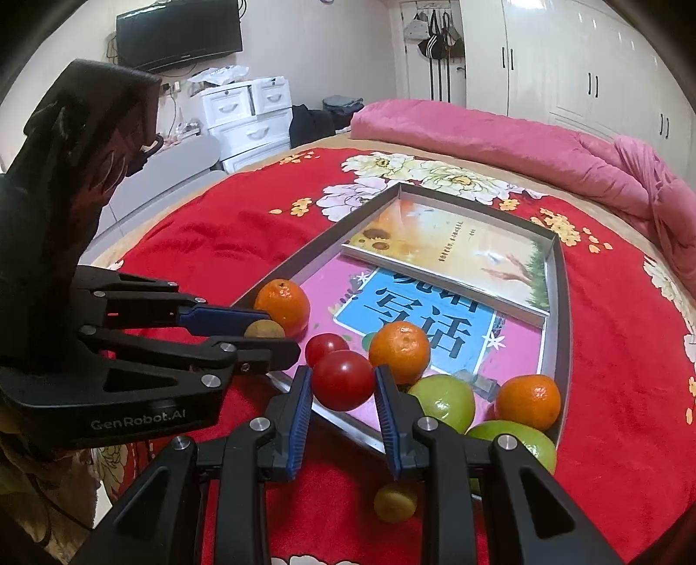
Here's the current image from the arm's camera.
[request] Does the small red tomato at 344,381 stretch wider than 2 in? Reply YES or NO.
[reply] NO.
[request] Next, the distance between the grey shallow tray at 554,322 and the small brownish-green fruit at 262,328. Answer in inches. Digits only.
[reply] 9
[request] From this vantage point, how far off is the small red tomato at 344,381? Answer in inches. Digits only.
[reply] 4
